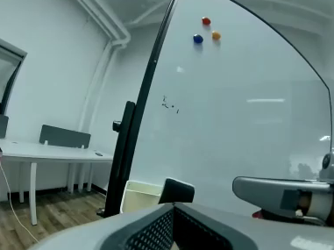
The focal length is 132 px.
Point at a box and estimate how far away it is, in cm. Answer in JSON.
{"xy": [138, 196], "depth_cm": 23.3}
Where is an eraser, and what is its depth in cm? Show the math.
Pixel: (177, 191)
Edge pixels: (162, 190), (194, 190)
Apparent size = 194 - 162 = 32 px
Actual size ≈ 5.4 cm
Depth = focal length · actual size / apparent size = 132 · 5.4 / 32 = 22.3 cm
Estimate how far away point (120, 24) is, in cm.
167.8
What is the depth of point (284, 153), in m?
0.39
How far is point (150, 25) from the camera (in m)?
2.15
